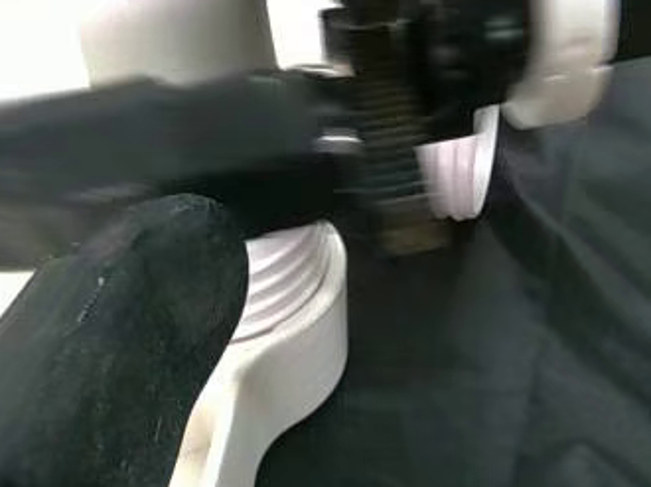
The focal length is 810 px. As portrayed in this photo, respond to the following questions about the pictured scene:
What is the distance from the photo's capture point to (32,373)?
0.064 meters

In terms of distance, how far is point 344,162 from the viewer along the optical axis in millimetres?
115

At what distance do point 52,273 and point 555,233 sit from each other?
17.4cm

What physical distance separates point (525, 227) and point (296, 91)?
12.8 cm

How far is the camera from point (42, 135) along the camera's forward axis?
0.112 metres

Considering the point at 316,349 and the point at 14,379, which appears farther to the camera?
the point at 316,349

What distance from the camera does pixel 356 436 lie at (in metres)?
0.186

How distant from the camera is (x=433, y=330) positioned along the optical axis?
205 mm

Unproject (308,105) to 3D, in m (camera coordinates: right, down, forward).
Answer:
(-0.002, -0.020, 0.116)

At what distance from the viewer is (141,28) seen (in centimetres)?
14.2

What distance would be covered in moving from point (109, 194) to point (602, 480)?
0.403 feet

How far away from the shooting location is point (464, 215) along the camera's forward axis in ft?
0.745

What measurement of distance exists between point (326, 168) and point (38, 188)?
3.9 centimetres

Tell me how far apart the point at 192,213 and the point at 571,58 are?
0.062m

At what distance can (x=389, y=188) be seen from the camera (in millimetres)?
114

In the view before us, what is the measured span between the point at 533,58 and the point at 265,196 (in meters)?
0.045

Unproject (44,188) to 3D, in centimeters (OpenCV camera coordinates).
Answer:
(-3.8, -0.8, 11.1)

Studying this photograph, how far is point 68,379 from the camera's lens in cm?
6.5

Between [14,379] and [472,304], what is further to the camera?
[472,304]

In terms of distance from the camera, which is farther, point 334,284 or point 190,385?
point 334,284

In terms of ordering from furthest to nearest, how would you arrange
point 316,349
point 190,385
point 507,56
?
point 316,349, point 507,56, point 190,385

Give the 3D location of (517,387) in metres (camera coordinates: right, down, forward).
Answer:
(0.046, 0.034, 0.190)

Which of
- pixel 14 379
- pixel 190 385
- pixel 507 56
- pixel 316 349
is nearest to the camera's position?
pixel 14 379
